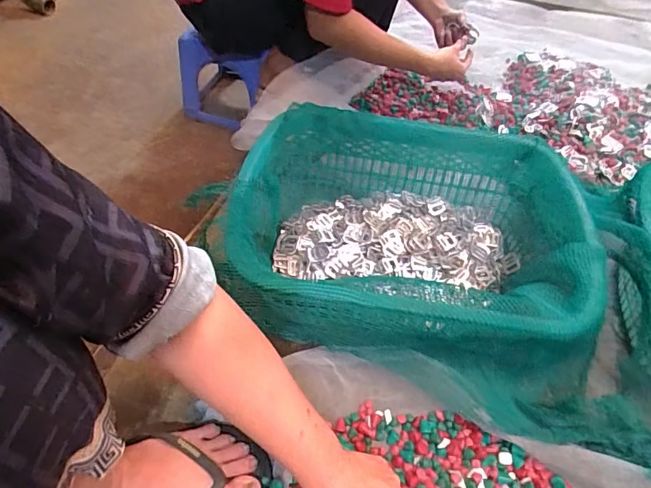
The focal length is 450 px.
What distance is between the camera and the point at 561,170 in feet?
2.149

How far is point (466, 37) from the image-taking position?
0.964 metres

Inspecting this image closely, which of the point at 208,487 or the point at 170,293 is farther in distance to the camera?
the point at 208,487

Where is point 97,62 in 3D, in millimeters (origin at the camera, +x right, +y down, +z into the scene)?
(-696, -555, 1390)

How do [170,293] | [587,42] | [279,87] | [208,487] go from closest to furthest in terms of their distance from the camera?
[170,293]
[208,487]
[279,87]
[587,42]

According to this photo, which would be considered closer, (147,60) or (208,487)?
(208,487)

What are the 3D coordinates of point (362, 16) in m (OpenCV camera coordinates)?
(0.063, -0.385, 0.756)

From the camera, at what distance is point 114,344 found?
329 mm

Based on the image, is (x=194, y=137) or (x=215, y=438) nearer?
(x=215, y=438)

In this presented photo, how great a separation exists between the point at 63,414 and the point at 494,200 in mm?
675

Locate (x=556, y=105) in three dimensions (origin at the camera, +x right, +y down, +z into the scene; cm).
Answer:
(51.8, -30.9, 98.5)

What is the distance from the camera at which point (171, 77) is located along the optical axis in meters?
1.291

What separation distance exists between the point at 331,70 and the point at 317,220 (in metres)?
0.407

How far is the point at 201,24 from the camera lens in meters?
0.928

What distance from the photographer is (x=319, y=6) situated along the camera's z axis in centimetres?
71.6

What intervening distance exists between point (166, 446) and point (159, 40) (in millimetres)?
1337

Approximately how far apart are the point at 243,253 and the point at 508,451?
39.4 centimetres

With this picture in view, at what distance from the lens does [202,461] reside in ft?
1.596

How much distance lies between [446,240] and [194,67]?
0.798 meters

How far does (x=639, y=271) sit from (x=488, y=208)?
9.41 inches

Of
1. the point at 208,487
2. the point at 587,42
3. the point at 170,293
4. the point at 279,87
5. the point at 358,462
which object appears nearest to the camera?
the point at 170,293

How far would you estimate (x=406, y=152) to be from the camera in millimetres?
718

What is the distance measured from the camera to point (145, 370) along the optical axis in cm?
59.7
